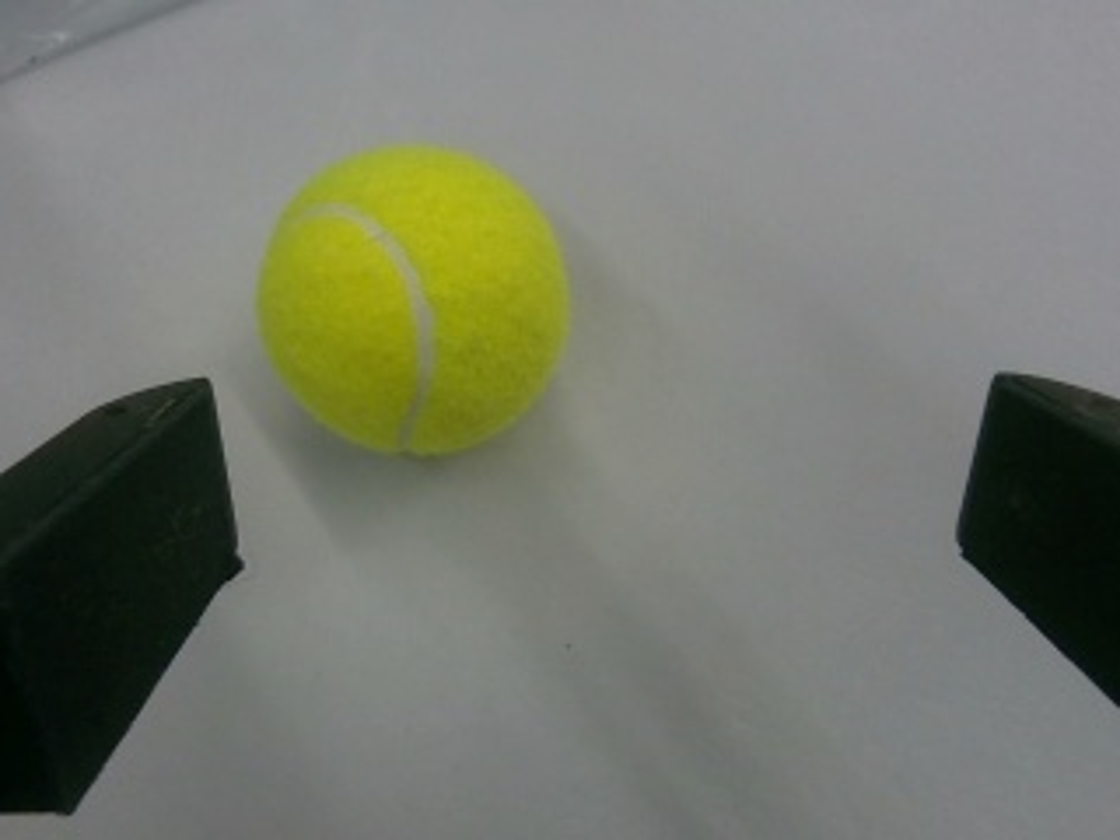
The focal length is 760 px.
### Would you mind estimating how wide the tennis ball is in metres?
0.062 metres

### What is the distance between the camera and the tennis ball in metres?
0.138 metres

